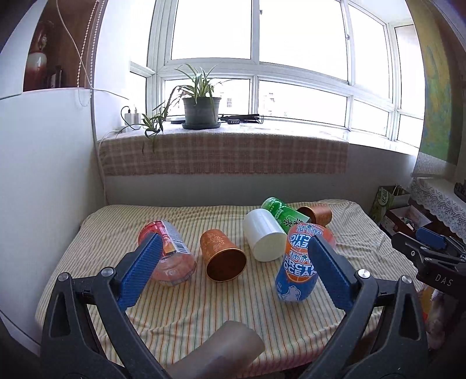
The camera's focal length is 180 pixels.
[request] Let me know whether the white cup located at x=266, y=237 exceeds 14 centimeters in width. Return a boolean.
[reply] false
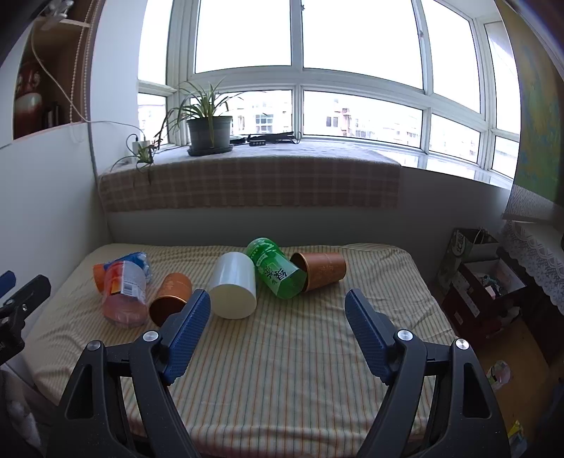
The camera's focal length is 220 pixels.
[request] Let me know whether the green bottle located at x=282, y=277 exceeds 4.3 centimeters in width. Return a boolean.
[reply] true
